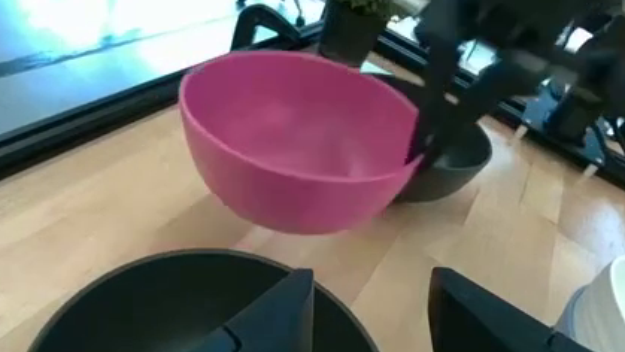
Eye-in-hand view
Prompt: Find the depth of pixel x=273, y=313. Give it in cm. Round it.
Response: 8 centimeters.

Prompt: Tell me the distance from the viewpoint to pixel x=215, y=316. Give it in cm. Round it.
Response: 25 centimeters.

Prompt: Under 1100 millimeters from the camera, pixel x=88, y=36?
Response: No.

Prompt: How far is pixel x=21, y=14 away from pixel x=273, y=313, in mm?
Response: 2596 millimeters.

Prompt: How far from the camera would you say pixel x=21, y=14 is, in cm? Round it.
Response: 221 centimeters.

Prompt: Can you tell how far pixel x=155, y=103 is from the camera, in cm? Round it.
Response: 46 centimeters.

